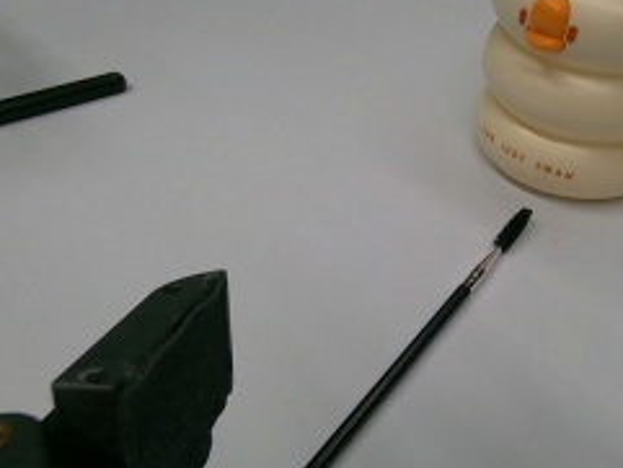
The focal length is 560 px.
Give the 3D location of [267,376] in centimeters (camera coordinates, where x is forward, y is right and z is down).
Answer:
(20.5, -1.5, 5.2)

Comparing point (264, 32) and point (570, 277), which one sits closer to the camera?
point (570, 277)

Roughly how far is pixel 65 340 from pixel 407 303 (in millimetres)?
134

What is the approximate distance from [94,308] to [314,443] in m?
0.111

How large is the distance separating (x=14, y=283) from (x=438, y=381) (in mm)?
184

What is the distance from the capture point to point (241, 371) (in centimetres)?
20.9

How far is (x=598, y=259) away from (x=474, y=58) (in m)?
0.190

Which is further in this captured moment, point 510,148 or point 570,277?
point 510,148

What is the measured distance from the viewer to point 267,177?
11.53 inches

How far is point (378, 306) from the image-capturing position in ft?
0.730

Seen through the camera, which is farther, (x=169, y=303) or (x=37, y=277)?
(x=37, y=277)

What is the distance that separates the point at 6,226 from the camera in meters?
0.284

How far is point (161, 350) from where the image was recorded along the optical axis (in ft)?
0.240

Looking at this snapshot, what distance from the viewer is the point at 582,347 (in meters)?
0.196

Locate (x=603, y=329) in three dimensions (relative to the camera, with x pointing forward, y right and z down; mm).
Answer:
(201, 112, 37)

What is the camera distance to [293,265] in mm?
245

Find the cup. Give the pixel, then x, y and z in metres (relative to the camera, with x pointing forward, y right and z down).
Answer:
(606, 71), at (0.211, 0.116, -0.064)

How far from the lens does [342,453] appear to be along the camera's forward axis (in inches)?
7.07
